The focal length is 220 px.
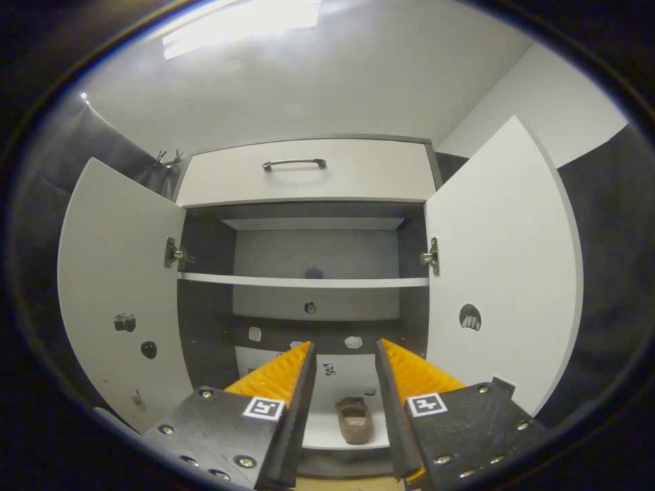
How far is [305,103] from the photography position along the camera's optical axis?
1495 mm

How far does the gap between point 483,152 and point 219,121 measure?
84.02 inches

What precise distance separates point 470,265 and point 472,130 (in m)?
1.927

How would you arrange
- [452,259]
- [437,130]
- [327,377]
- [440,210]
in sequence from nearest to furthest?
[452,259], [440,210], [327,377], [437,130]

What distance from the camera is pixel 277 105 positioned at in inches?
58.37

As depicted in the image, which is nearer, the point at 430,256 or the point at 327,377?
the point at 430,256

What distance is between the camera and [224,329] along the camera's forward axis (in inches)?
21.61

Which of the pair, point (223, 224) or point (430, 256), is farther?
point (223, 224)

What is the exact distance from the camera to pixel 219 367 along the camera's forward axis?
0.471m

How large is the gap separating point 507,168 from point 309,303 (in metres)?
0.586

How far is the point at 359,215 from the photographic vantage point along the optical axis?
0.431 metres

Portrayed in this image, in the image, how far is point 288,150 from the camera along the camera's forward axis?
388mm

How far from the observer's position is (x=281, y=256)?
642 millimetres

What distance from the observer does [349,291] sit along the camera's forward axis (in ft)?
2.010

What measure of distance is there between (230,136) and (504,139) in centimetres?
224.5

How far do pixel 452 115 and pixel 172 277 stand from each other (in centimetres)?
227.1

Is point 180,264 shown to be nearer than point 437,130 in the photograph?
Yes

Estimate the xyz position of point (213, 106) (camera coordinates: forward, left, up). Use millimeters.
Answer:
(1321, 1003, 1339)

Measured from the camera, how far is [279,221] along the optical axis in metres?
0.517

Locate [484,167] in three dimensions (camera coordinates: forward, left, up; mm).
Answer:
(175, -164, 96)

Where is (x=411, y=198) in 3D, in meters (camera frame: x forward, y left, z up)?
(0.352, -0.143, 0.093)

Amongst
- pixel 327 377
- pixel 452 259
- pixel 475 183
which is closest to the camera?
pixel 475 183

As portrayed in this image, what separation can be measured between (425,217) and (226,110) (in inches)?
77.61
